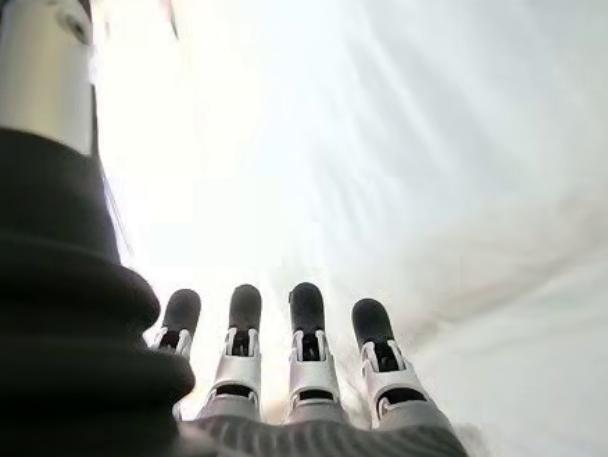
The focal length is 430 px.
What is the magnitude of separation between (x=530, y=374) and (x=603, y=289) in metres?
0.16

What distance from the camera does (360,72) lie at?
0.47m

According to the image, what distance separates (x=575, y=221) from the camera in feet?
1.39

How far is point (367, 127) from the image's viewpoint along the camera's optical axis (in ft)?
1.66

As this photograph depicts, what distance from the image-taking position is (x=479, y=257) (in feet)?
1.78

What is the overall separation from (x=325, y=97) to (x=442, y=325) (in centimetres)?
36.6

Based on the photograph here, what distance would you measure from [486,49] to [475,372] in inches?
16.53

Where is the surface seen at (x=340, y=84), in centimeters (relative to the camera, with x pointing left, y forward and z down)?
(-4.0, 50.0, -16.5)

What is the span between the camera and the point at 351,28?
459 mm

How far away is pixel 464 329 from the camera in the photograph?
0.62 metres

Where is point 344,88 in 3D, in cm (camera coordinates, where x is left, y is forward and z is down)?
(-4.5, 49.4, -15.8)

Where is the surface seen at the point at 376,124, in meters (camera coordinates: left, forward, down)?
(-0.080, 0.500, -0.118)

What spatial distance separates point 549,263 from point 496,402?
246mm

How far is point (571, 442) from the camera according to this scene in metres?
0.52

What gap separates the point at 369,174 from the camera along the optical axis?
1.837 feet

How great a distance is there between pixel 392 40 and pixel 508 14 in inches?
3.74

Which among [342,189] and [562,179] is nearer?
[562,179]

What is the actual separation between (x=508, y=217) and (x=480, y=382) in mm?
264

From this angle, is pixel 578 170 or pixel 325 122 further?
pixel 325 122

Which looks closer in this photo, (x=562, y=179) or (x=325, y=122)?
(x=562, y=179)

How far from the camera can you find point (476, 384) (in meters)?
0.64
